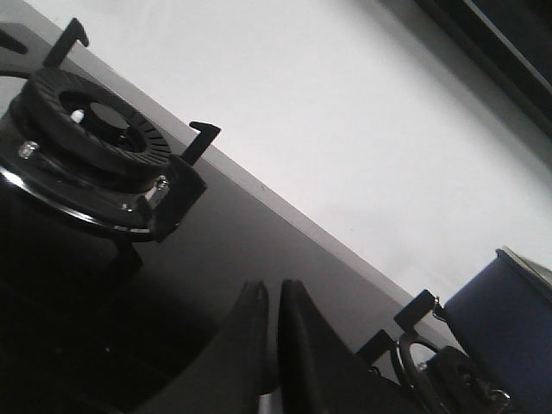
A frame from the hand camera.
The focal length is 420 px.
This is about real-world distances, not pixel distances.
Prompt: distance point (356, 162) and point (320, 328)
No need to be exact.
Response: 0.54 metres

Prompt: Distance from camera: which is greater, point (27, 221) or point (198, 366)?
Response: point (27, 221)

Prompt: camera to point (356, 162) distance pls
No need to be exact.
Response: 0.61 metres

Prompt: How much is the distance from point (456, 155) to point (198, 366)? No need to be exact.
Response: 0.62 metres

